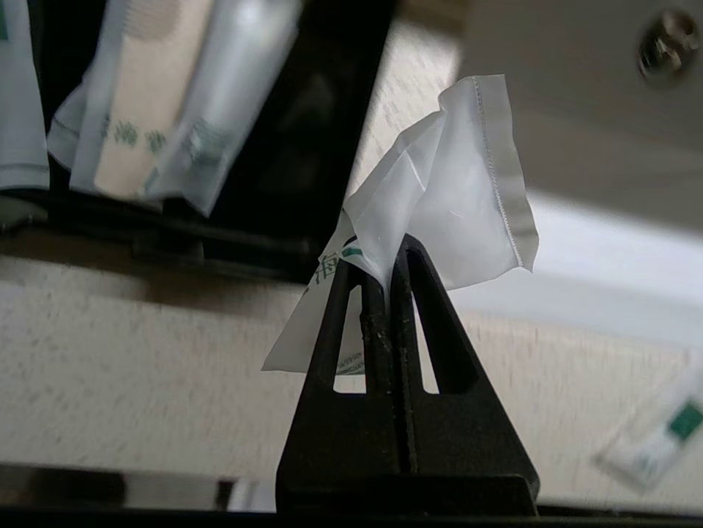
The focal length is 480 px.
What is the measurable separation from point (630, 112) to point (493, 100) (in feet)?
1.150

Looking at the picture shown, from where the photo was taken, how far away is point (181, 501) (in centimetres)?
28.9

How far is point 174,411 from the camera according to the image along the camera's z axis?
267 mm

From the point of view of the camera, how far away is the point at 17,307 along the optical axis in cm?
23.1

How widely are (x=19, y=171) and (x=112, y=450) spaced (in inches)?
6.30

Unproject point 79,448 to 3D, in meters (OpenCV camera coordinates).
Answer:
(-0.152, 0.103, 0.261)

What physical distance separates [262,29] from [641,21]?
0.332 m

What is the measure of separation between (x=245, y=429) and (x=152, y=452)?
0.054m

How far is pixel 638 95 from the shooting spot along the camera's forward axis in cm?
39.8

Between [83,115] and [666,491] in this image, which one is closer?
[83,115]

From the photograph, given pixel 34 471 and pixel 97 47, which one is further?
pixel 34 471

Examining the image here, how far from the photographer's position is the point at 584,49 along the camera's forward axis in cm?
37.4

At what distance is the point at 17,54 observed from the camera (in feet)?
0.590

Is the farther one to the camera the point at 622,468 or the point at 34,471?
the point at 622,468

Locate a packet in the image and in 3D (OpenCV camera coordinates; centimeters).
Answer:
(452, 184), at (2.7, -2.2, 13.2)

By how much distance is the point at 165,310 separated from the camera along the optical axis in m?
0.248

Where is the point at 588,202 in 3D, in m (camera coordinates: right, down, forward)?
(0.209, -0.054, 0.425)

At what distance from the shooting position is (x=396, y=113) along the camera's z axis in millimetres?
250
